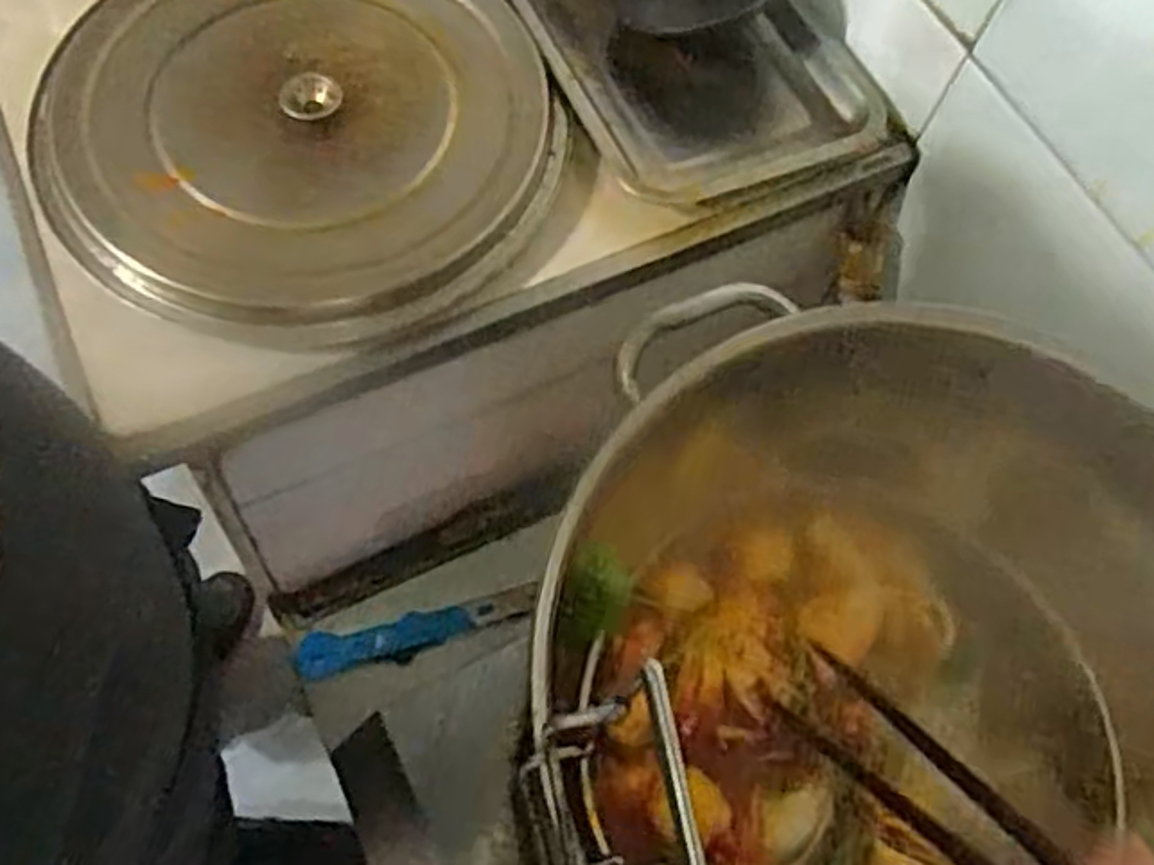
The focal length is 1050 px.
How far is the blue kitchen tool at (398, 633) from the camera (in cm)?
97.3
